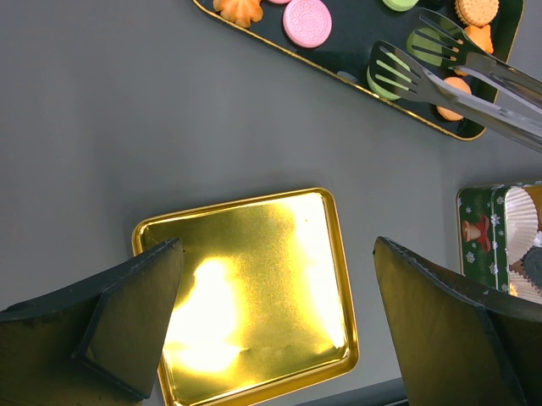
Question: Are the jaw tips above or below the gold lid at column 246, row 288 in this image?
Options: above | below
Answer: above

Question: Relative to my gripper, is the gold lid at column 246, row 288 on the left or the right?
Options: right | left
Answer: left

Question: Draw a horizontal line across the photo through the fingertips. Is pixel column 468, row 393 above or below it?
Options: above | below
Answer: below

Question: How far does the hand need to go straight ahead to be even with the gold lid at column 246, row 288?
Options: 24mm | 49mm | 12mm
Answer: 49mm

